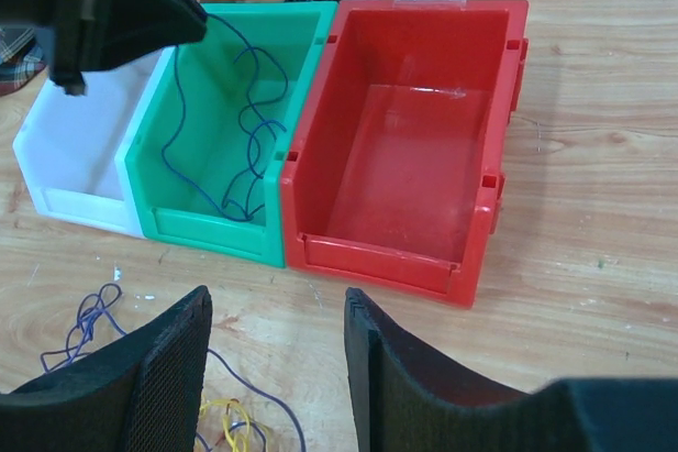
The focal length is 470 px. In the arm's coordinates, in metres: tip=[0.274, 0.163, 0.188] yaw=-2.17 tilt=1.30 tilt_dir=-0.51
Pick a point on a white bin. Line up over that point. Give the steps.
White bin: pixel (77, 131)
Where the gripper would land: (375, 376)
Error right in the picture ≈ -0.245 m
Error up in the picture ≈ 0.217 m
Picture right, in the arm's axes = (cos(yaw), sin(yaw)) = (cos(-2.17), sin(-2.17)) = (-0.564, -0.826)
Picture up, in the arm's axes = (-sin(yaw), cos(yaw)) = (0.826, -0.564)
Move = error right × picture right + error up × picture up = -0.245 × (-0.564, -0.826) + 0.217 × (0.826, -0.564) = (0.317, 0.080) m
Target = tip + move = (0.274, 0.163) + (0.317, 0.080) = (0.591, 0.243) m
Distance to move = √(0.317² + 0.080²) = 0.327 m
Lined up already (within 0.02 m)? 0.327 ≥ 0.02, so no
